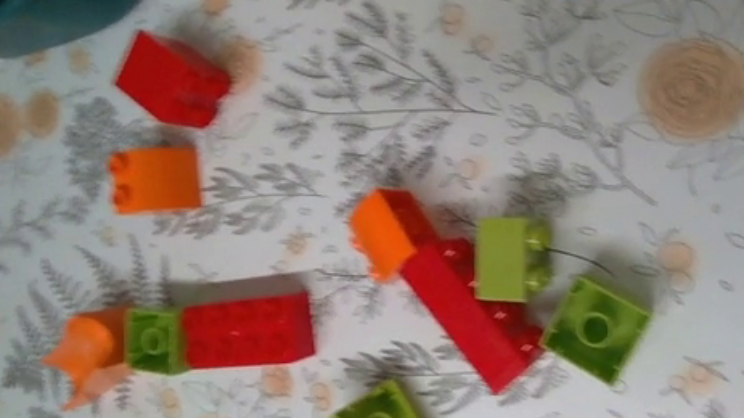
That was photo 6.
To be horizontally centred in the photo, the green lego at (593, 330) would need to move left.
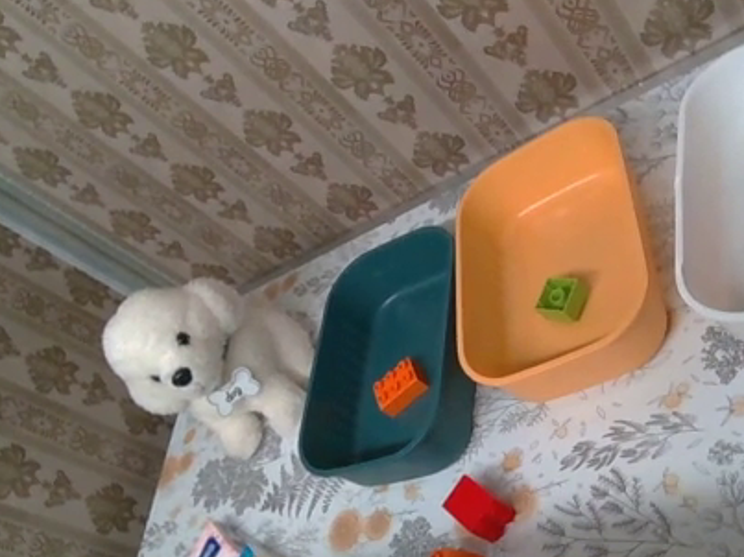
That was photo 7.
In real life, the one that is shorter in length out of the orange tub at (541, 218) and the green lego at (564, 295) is the green lego.
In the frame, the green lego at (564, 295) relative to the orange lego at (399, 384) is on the right.
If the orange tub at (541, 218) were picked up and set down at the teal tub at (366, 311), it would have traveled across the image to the left.
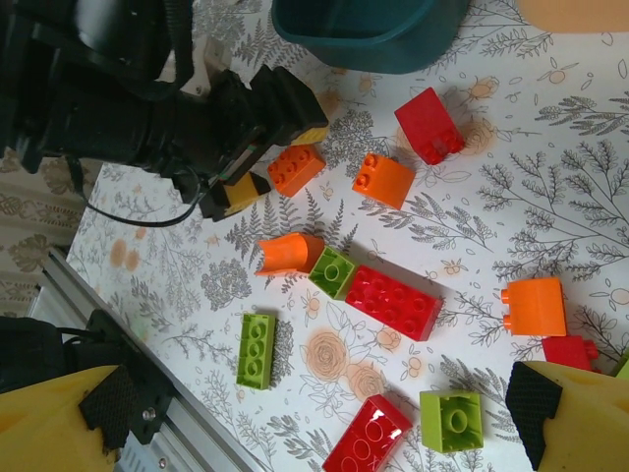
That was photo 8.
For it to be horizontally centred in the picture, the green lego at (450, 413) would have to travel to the left.
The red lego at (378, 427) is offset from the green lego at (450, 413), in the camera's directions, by 4 cm to the left, 2 cm down and 3 cm forward.
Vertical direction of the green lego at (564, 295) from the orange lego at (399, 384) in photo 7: up
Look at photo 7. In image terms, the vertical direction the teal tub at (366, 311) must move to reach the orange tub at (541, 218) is up.
